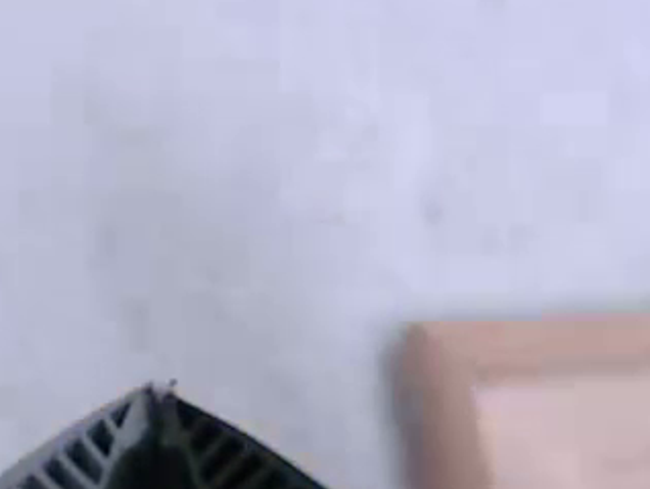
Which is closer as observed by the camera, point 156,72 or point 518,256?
point 156,72

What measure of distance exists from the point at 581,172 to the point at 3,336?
134mm

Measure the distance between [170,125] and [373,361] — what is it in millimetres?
62

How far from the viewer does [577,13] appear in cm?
23.1

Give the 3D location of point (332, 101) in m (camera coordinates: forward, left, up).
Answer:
(0.198, -0.001, 0.030)

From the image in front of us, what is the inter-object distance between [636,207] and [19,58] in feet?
0.47

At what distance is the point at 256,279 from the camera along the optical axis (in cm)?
18.1

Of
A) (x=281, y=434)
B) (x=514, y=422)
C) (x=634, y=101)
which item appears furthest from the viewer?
(x=634, y=101)

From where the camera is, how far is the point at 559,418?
205 millimetres

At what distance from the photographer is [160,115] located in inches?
7.15

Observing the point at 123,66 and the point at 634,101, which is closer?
the point at 123,66

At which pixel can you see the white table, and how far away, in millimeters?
[72,72], 176 millimeters

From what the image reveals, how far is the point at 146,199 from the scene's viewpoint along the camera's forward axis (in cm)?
17.6

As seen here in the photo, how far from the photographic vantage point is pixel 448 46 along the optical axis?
21.3cm

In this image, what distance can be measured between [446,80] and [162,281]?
0.08 metres

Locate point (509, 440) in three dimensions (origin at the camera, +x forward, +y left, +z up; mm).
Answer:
(198, -38, -41)

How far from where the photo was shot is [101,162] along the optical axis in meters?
0.17

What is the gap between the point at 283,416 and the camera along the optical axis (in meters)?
0.18
